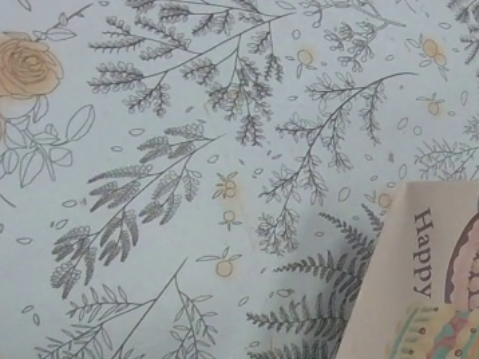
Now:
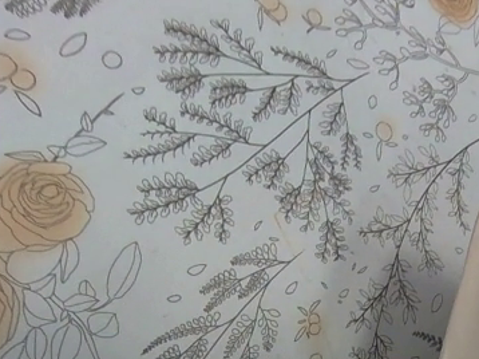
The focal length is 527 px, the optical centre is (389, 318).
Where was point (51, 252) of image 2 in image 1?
[28, 101]
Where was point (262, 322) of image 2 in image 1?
[186, 179]
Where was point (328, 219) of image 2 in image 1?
[249, 114]
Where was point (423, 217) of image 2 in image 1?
[336, 126]
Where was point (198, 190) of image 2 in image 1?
[143, 77]
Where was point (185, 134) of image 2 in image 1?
[137, 37]
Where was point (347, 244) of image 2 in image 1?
[264, 135]
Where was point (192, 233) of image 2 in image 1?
[135, 106]
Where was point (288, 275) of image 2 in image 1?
[211, 149]
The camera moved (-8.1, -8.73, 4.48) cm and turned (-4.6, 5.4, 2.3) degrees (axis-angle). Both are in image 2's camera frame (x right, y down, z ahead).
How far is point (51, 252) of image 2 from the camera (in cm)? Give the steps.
Match in image 1: (28, 101)
Lens distortion: too large to triangulate
Depth by eye ≈ 16.3 cm
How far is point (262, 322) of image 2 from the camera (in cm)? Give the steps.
Match in image 1: (186, 179)
Lens distortion: small
Corrected for the turn = (186, 179) rotated by (4.6, -5.4, -2.3) degrees = (114, 135)
Shift in y = 135 - 322 = -187 px
Pixels from centre = 135 - 318 = -183 px
Depth = (focal length * move down - pixels from centre * move ahead) / shift = (527 * (-8.73) - (-183) * 4.48) / (-187) = (-4600.71 - (-819.84)) / (-187) = -3780.87 / (-187) = 20.2 cm
